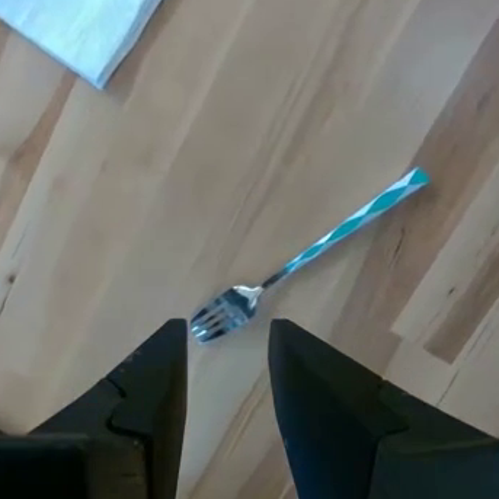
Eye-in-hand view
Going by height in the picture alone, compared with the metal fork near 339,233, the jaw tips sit lower.
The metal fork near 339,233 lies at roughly 12in from the camera.
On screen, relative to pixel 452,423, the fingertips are higher.
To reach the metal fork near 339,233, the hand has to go right.
